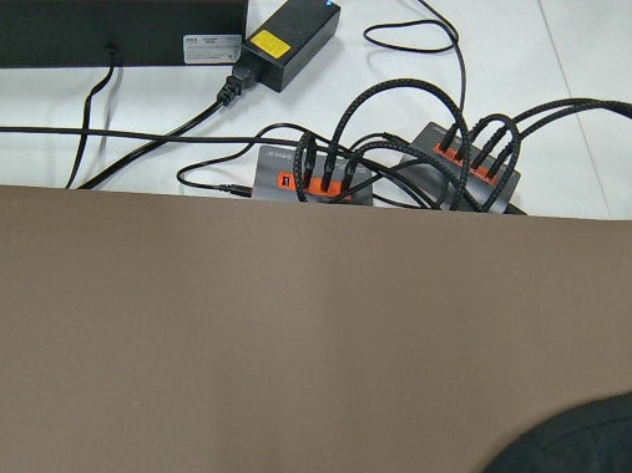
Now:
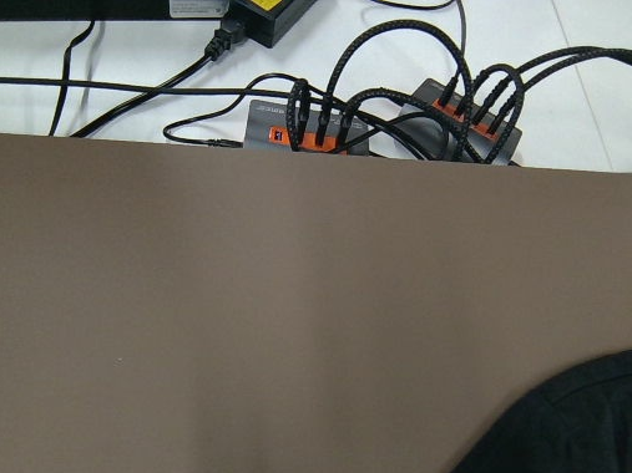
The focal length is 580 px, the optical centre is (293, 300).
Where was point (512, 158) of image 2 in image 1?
[511, 201]
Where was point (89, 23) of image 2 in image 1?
[108, 69]
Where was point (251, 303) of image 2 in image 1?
[258, 349]
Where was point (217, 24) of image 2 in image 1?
[229, 70]
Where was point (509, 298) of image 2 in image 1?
[503, 344]
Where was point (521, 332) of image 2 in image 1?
[514, 378]
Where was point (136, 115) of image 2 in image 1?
[151, 158]
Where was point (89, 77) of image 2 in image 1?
[106, 124]
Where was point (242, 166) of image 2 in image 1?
[251, 216]
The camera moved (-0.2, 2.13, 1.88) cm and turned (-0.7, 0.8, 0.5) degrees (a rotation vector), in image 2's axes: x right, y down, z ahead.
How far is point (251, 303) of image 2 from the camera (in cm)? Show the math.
In image 1: (258, 349)
Lens distortion: small
Without the rotation = (258, 349) rotated by (0.7, -0.8, -0.5) degrees = (250, 342)
Disparity in y = 342 - 303 = 39 px
Pixels from centre = 342 - 300 = 42 px
Depth = (focal length * move down - pixels from centre * move ahead) / disparity = (580 * 2.13 - 42 * 1.88) / 39 = (1235.4 - 78.96) / 39 = 1156.44 / 39 = 29.7 cm
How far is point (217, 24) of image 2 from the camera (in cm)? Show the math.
In image 1: (229, 70)
Lens distortion: small
Without the rotation = (229, 70) rotated by (0.7, -0.8, -0.5) degrees = (218, 62)
Disparity in y = 62 - 24 = 38 px
Pixels from centre = 62 - 300 = -238 px
Depth = (focal length * move down - pixels from centre * move ahead) / disparity = (580 * 2.13 - (-238) * 1.88) / 38 = (1235.4 - (-447.44)) / 38 = 1682.84 / 38 = 44.3 cm
